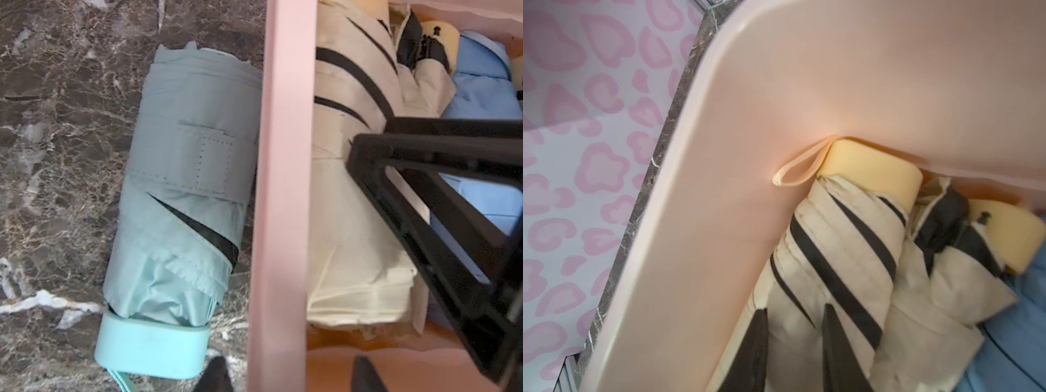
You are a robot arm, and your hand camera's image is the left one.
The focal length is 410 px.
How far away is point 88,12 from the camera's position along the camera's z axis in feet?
0.79

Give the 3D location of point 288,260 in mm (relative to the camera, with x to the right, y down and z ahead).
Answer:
(7, 14, 103)

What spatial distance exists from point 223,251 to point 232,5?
145mm

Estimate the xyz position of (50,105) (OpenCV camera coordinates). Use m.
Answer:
(-0.119, -0.050, 0.238)

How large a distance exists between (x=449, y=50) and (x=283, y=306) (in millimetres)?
177

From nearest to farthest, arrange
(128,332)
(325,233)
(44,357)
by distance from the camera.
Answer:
1. (325,233)
2. (128,332)
3. (44,357)

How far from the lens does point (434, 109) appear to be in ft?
0.66

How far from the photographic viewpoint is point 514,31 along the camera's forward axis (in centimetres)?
22.1

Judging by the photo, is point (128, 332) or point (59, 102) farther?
point (59, 102)

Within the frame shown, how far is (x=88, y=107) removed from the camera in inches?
9.46

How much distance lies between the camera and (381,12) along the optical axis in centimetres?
18.7

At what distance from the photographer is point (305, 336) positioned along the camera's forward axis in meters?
0.10

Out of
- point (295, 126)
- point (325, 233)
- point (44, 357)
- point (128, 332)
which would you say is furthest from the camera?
point (44, 357)

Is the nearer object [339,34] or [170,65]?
[339,34]

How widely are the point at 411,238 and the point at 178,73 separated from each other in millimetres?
143

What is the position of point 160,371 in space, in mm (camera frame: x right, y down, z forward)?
(-48, 79, 214)

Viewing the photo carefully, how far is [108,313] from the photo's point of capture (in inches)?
8.47

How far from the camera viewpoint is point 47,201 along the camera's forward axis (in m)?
0.24

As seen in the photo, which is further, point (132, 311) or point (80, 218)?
point (80, 218)

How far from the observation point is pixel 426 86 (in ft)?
0.66

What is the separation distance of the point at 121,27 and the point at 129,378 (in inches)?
7.36

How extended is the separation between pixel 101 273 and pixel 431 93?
0.20 metres
